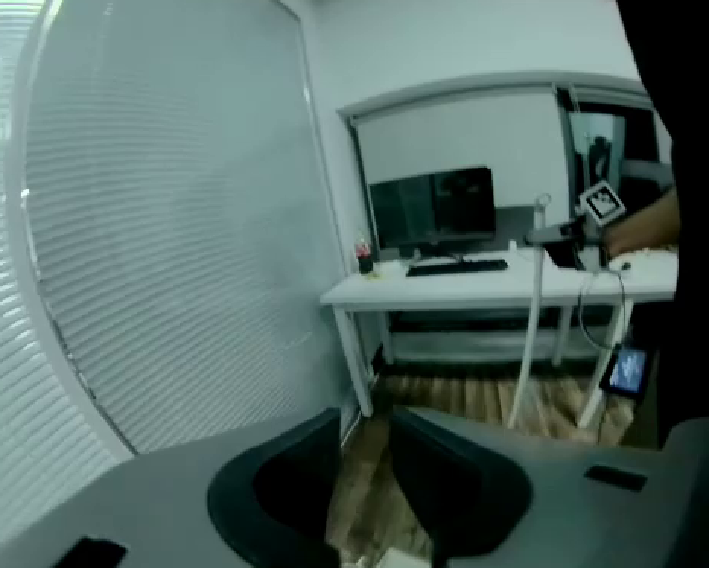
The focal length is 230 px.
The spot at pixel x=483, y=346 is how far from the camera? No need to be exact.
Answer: About 55 inches
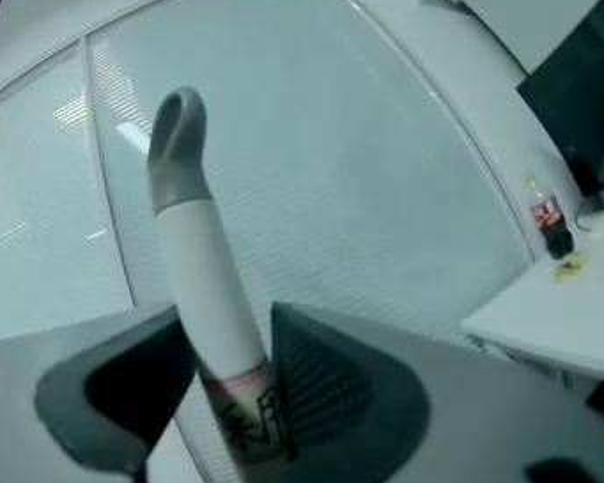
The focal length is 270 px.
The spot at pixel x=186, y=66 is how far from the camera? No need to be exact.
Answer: About 30 inches
